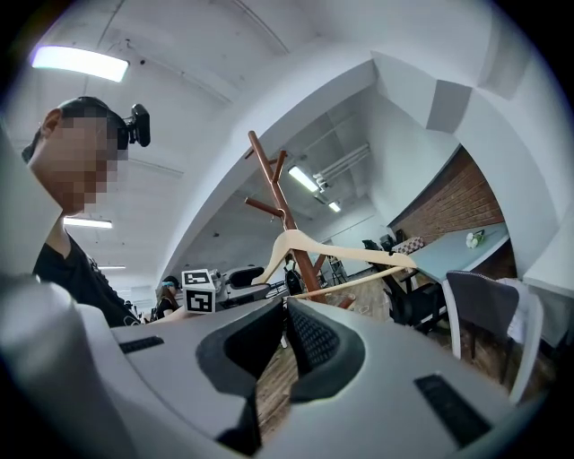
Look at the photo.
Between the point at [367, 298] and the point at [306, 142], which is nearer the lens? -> The point at [306, 142].
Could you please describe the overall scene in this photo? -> A gripper with black fingertips points into a bright indoor room with white walls and ceiling lights, where a clothes hanger is in front of a reddish-brown coat stand. A person in a dark top, with a device strapped to their head, is on the left near a cube printed with black-and-white markers. Tables and chairs are on the right, with a brick wall behind them.
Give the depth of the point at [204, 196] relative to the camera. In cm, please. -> Maybe 133 centimeters.
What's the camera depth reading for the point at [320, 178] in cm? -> The camera is 270 centimeters from the point at [320, 178].
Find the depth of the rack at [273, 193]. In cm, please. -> About 38 centimeters.
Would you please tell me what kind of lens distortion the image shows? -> Strong fisheye distortion
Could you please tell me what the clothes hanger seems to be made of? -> The hanger seems to be made of light-coloured wood.
